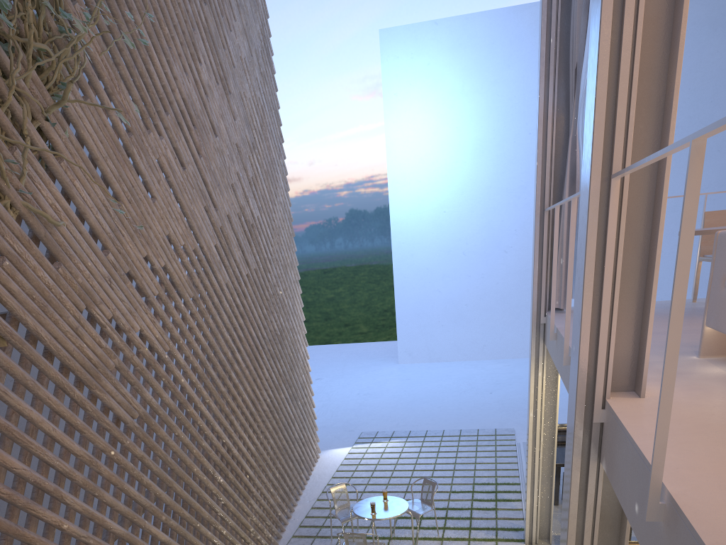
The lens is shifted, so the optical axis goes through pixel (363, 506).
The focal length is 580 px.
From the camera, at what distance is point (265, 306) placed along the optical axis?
155 inches

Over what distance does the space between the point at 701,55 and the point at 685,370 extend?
835 cm

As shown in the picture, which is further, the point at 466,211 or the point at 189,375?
the point at 466,211

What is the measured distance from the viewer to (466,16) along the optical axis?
7.55 meters

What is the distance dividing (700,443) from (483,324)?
27.9ft

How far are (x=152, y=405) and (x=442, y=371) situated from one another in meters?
7.01

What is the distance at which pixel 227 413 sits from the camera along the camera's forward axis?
308cm

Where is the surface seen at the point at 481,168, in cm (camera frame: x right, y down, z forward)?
(166, -477, 821)

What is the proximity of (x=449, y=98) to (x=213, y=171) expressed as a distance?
657cm

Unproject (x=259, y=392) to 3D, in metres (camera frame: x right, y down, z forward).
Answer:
(-0.69, -0.76, 3.86)

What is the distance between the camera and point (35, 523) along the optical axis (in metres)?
1.63

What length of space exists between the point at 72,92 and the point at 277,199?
275 centimetres

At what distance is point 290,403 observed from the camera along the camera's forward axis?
14.7ft

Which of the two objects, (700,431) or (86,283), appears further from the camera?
(86,283)

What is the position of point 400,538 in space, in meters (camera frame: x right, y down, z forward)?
(0.25, 0.21, 3.87)

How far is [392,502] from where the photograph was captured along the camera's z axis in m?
3.63

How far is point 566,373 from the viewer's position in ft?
7.22

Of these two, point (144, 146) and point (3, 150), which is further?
point (144, 146)

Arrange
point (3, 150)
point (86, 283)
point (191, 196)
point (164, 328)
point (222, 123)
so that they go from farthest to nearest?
point (222, 123)
point (191, 196)
point (164, 328)
point (86, 283)
point (3, 150)

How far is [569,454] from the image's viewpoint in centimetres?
156

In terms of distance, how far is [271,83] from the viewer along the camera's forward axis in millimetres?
4331

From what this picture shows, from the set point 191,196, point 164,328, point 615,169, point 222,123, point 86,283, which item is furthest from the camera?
point 222,123

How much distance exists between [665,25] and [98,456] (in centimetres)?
187
